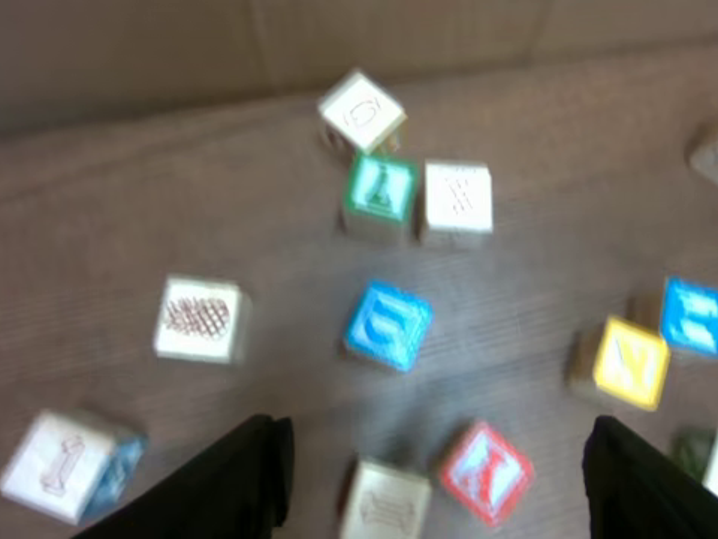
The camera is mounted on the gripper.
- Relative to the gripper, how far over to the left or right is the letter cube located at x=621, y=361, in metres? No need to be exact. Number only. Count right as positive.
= 0.09
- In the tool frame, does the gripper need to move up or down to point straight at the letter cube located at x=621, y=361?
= down
